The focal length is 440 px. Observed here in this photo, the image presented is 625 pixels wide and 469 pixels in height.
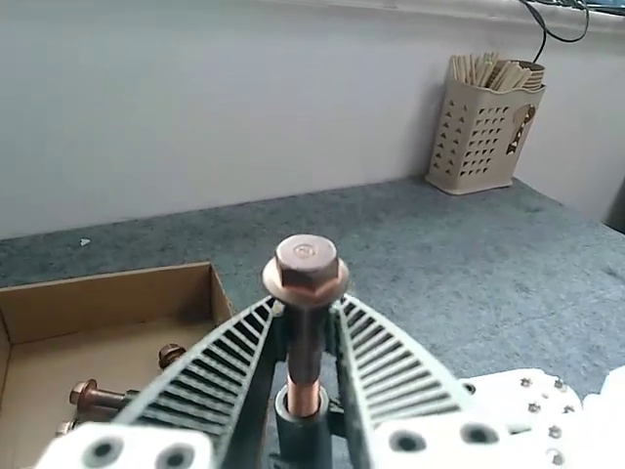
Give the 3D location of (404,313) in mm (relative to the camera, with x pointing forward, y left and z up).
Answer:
(420, -88, -75)

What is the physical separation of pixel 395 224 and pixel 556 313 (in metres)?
0.206

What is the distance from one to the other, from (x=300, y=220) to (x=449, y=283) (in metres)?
0.191

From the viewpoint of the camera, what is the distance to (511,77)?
62.5 centimetres

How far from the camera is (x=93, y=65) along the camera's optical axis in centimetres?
40.4

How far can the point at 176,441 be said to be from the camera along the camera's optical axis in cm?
7.3

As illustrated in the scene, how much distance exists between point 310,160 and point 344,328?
489 mm

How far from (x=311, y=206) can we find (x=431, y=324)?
0.237 metres

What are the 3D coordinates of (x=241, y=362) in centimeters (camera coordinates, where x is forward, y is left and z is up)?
(10.0, 1.6, -2.9)

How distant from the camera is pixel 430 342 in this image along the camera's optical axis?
39.0 cm

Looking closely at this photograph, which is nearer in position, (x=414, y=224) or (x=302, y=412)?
(x=302, y=412)

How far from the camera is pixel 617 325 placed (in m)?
0.443

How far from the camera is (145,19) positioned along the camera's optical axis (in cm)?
40.5

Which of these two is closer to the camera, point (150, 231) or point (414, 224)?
point (150, 231)

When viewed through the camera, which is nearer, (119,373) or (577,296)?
(119,373)

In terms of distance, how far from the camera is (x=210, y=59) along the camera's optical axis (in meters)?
0.452

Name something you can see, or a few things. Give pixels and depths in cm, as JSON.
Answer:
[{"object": "copper-coloured bolt", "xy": [305, 266], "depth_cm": 11.0}, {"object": "beige perforated holder", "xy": [485, 122], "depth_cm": 62.0}, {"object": "dark sleeve", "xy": [293, 430], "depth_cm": 14.0}, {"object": "white wall", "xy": [195, 98], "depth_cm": 46.6}]

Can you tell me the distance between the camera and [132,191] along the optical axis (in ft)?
1.587
